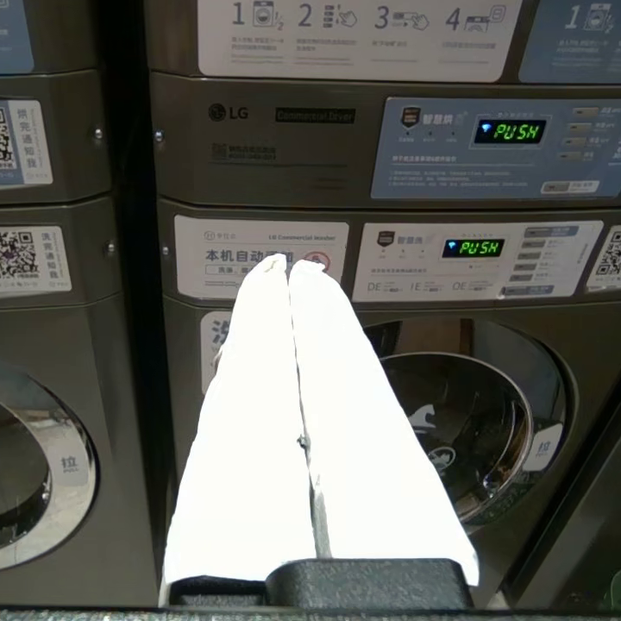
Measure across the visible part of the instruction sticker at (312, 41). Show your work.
Real size ≈ 28.3 cm
Opposite edges: (198, 41), (510, 41)
Size in the image = 510 - 198 = 312 px
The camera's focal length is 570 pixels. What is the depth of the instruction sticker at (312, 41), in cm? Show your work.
Distance = focal length * real size / size in the image = 570 * 28.3 / 312 = 51.7 cm
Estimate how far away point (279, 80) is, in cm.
52.9
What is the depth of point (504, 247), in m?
0.645
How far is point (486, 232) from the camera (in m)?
0.632
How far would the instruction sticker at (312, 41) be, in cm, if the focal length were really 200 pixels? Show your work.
Distance = focal length * real size / size in the image = 200 * 28.3 / 312 = 18.1 cm
